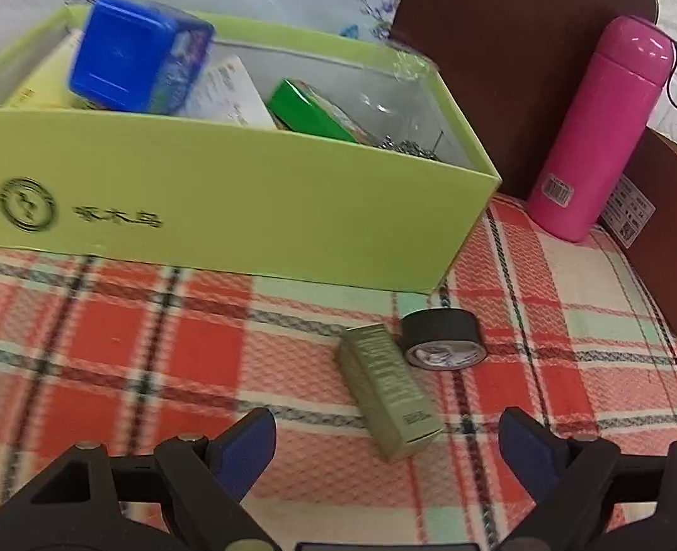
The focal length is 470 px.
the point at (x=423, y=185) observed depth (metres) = 0.210
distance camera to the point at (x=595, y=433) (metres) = 0.230
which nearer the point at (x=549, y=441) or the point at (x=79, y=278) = point at (x=549, y=441)
